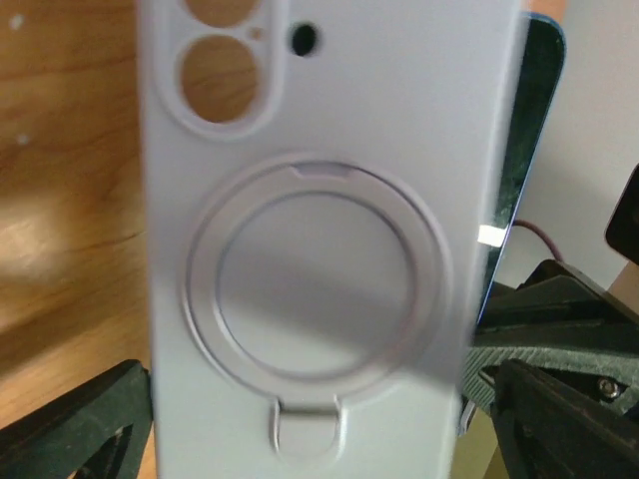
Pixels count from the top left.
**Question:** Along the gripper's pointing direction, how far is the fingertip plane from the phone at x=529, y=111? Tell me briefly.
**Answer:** 3.4 cm along the approach axis.

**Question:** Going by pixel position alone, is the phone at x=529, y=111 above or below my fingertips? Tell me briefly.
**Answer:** The phone at x=529, y=111 appears above the fingertips in the picture.

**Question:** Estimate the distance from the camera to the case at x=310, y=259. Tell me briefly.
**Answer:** Close to 8.0 cm.

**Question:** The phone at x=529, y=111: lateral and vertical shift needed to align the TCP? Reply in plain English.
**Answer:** 5.3 cm right and 6.0 cm up to line up with the phone at x=529, y=111.

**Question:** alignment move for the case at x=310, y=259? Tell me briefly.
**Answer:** Move 0.3 cm left and 3.4 cm up.

